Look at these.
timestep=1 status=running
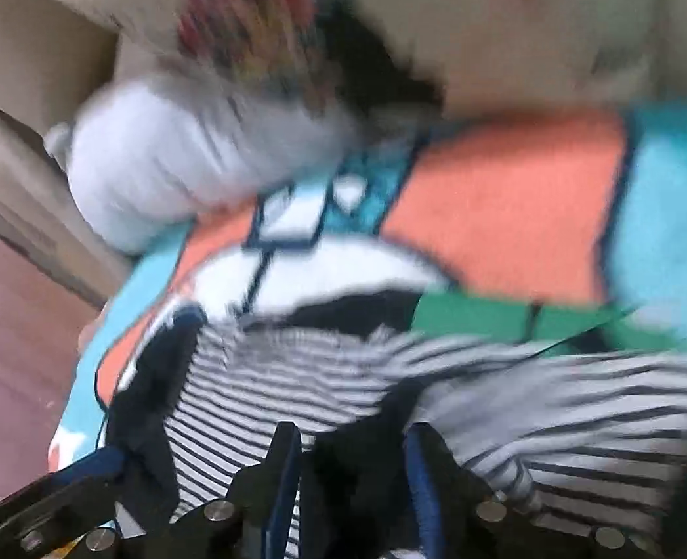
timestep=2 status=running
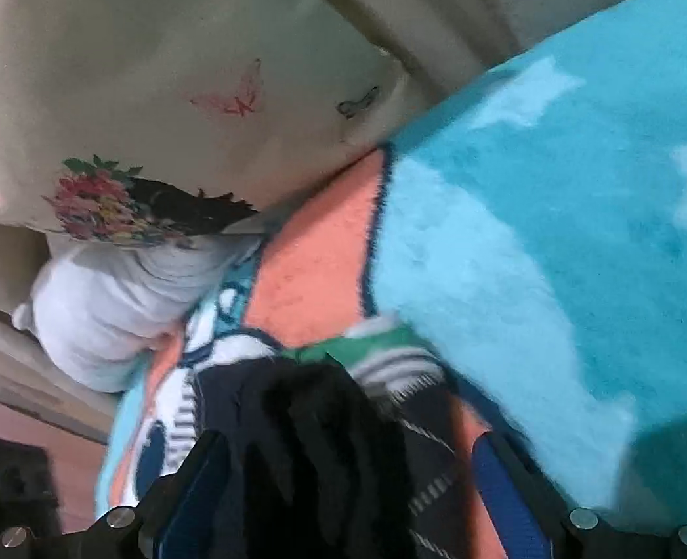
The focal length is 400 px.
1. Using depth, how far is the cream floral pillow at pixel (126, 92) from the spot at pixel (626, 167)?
Approx. 0.224 meters
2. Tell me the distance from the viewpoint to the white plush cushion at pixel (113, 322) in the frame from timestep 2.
Approx. 0.389 meters
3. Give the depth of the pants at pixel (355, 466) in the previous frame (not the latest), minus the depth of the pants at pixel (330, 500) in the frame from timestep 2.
0.025 meters
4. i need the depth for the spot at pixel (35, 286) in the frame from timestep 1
Approx. 1.433 meters
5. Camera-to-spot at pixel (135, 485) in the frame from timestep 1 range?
Approx. 0.181 meters
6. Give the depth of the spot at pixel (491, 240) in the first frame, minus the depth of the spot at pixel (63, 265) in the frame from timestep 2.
-0.206 meters
